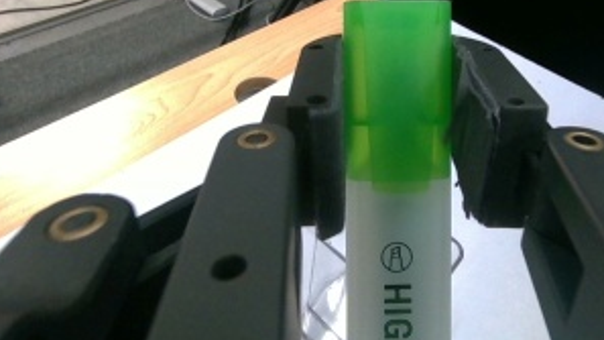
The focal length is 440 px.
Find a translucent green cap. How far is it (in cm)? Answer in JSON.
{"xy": [397, 43], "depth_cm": 9.9}
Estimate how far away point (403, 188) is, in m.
0.104
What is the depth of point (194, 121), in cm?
39.2
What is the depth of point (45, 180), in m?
0.324
